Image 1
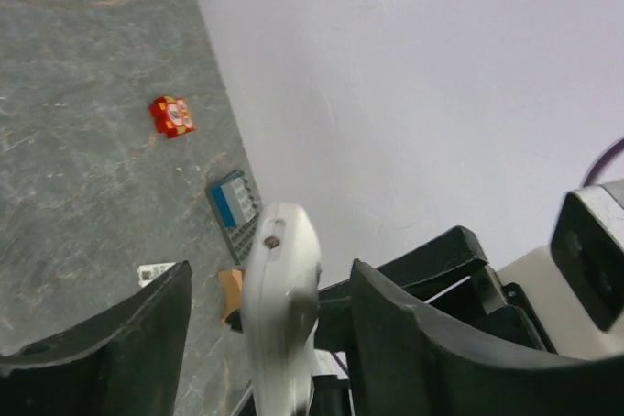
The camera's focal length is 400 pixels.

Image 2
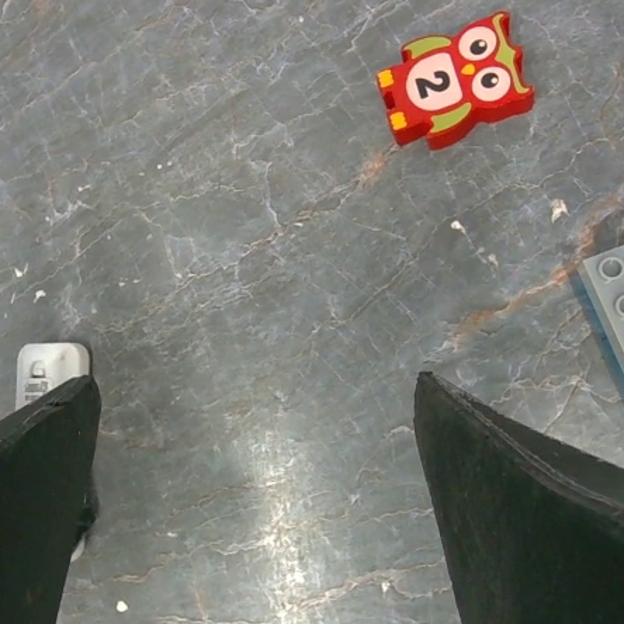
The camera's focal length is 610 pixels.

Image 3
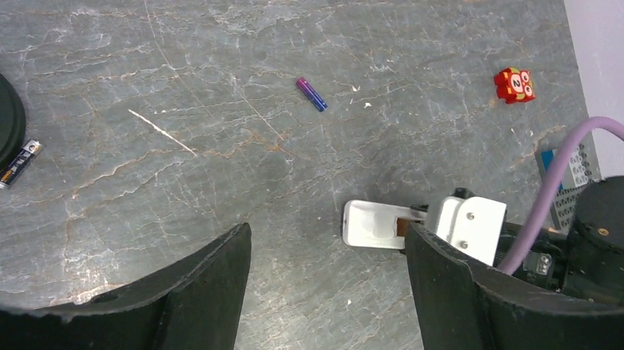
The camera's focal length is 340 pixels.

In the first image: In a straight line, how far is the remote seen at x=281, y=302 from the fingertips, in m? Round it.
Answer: About 0.03 metres.
